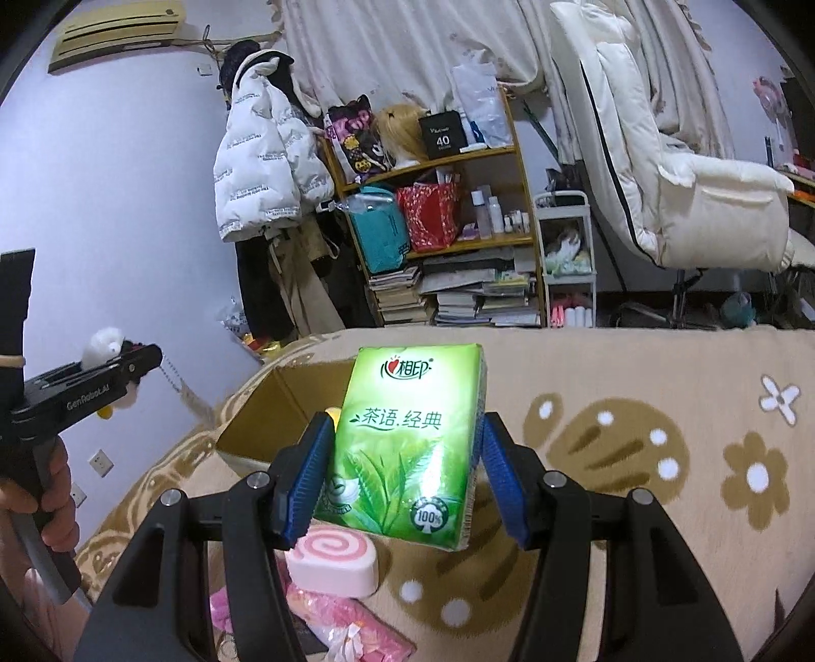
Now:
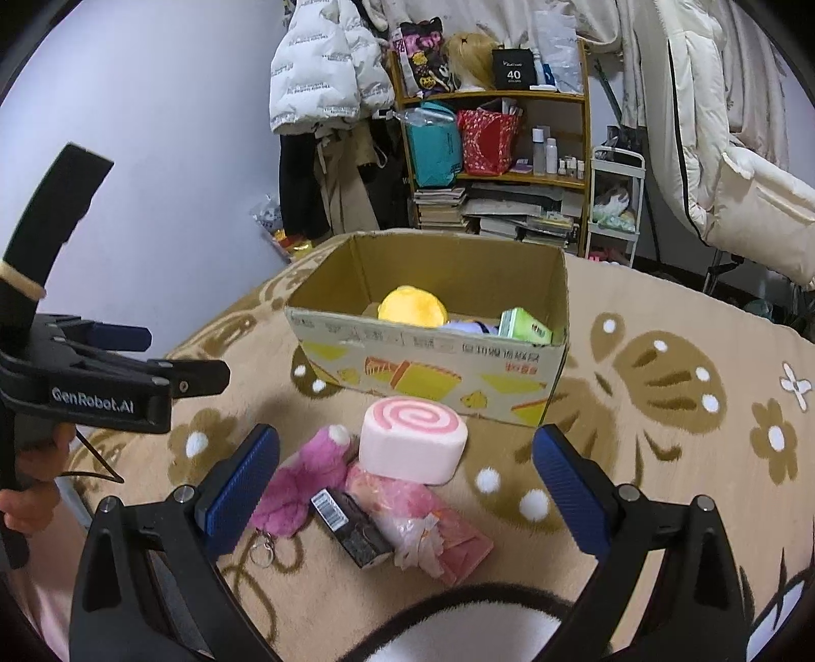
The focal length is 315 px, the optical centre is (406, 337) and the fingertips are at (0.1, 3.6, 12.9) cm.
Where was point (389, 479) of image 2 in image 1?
[318, 594]
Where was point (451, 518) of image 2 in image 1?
[371, 627]
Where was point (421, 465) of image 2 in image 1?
[338, 584]
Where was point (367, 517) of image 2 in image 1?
[304, 623]
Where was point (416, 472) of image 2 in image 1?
[337, 589]
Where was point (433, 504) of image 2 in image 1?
[356, 616]
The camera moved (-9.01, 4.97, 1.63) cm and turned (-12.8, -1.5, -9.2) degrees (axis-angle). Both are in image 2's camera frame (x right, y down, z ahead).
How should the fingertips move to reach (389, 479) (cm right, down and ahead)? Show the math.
Match in image 1: (318, 594)
Lens distortion: too large to triangulate
Estimated depth ≈ 23.1 cm
Right of the camera ≈ -1.4 cm
Down from the camera ≈ 11.2 cm
From the fingertips = (right, down, depth) − fingertips = (-1.4, 11.2, 23.1) − (0.1, 3.6, 12.9) = (-1.5, 7.6, 10.2) cm
Would closing now pinch that exact spot? no
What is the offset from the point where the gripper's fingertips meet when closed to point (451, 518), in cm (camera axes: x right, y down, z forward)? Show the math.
Match in image 1: (371, 627)
Lens distortion: too large to triangulate
Estimated depth ≈ 20.4 cm
Right of the camera ≈ 3.3 cm
Down from the camera ≈ 13.4 cm
From the fingertips = (right, down, depth) − fingertips = (3.3, 13.4, 20.4) − (0.1, 3.6, 12.9) = (3.2, 9.8, 7.5) cm
Would closing now pinch that exact spot? no
